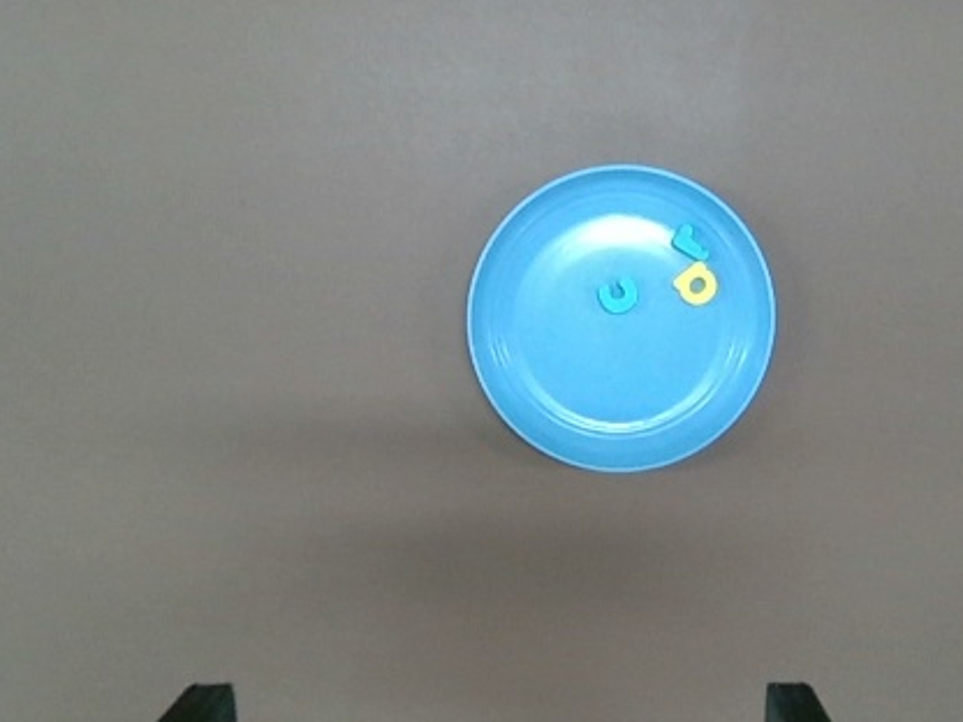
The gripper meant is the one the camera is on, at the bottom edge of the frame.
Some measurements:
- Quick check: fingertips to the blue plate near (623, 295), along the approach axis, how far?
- Approximately 43.6 cm.
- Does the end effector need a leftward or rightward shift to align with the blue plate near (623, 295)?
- The answer is right.
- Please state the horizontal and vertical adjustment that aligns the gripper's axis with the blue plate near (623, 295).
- Go 5.1 cm to the right and 7.0 cm up.
